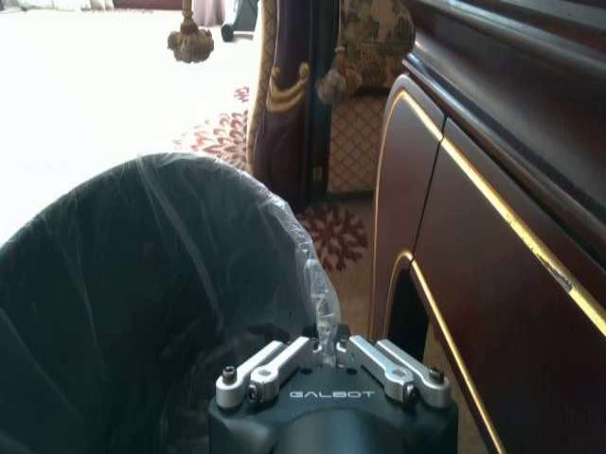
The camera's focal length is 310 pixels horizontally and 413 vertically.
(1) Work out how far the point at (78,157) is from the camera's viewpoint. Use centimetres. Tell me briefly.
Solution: 102.4 centimeters.
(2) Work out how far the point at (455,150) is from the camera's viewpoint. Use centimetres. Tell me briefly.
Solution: 21.3 centimeters.
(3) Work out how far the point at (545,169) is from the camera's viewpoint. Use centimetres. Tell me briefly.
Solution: 15.2 centimeters.
